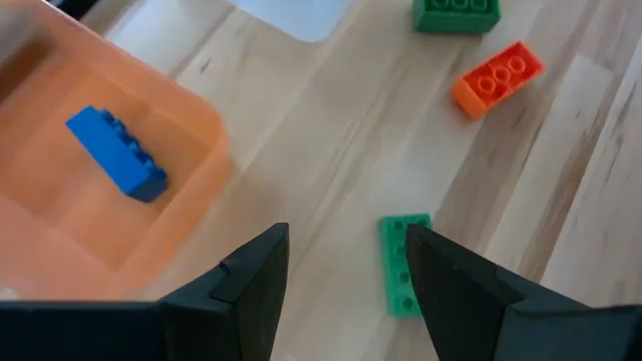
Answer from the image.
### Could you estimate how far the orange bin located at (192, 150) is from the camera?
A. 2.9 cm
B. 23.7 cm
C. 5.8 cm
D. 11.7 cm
B

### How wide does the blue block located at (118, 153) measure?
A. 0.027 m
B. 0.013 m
A

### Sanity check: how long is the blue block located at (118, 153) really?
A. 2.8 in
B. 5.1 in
A

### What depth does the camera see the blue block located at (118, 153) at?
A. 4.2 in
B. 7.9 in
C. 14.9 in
B

